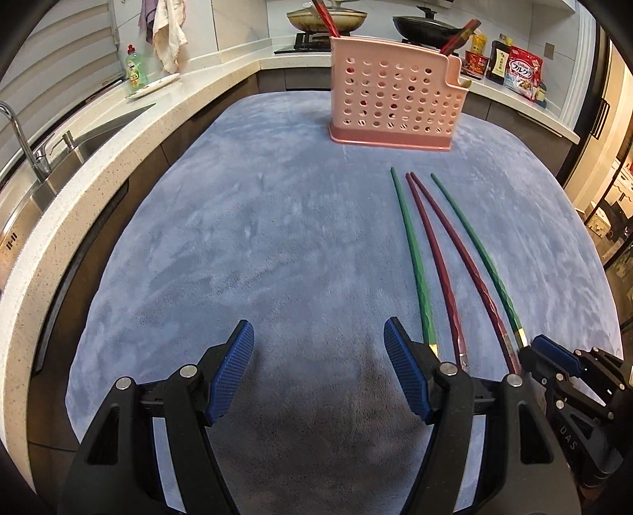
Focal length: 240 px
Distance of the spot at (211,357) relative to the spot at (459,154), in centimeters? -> About 39.0 centimeters
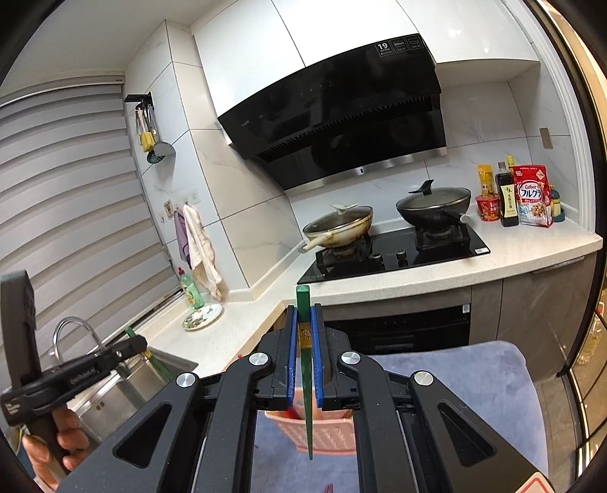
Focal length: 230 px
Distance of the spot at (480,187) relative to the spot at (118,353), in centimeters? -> About 138.6 centimeters
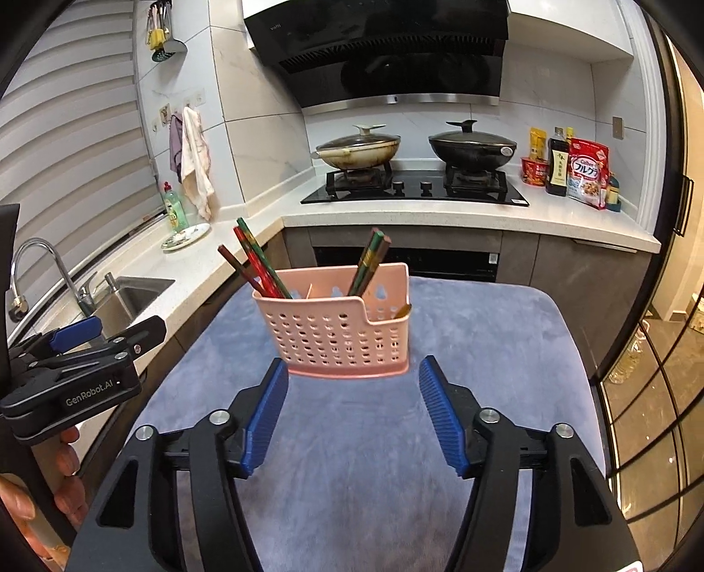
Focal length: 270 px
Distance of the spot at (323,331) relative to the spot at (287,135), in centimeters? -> About 105.9 centimeters
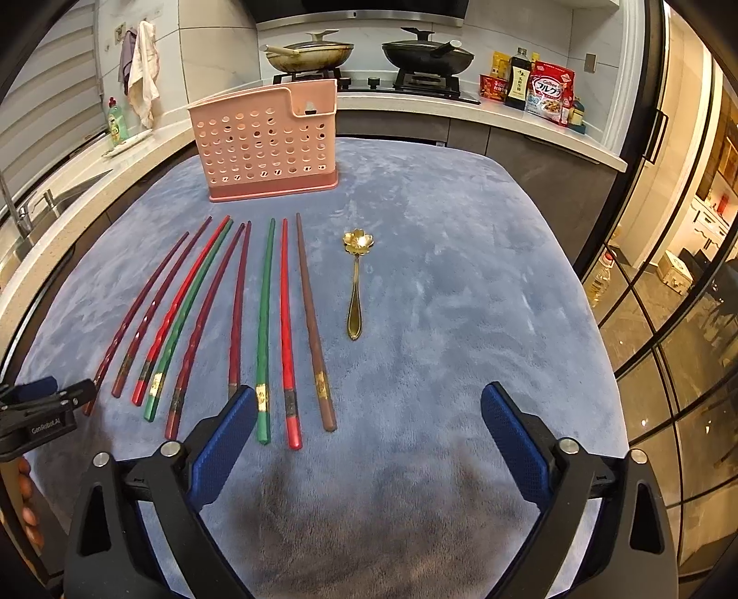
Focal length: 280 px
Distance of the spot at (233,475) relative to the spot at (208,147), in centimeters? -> About 35.8 centimeters
